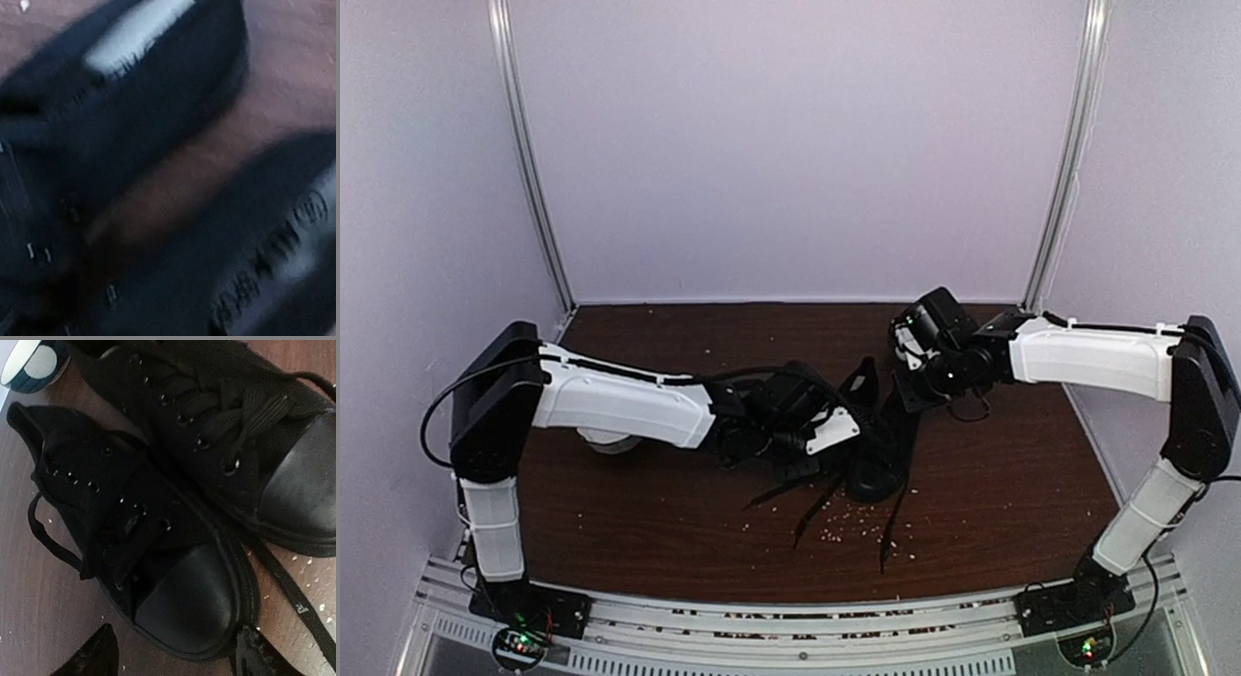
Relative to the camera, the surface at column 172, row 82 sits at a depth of 0.163 metres.
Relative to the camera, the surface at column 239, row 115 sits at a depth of 0.207 metres.
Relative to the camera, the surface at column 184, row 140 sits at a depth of 0.199 metres.
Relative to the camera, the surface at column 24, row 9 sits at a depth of 0.221 metres.
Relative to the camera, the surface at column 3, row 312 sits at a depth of 0.163 metres.
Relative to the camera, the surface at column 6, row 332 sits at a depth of 0.167 metres.
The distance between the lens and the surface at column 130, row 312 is 0.145 metres.
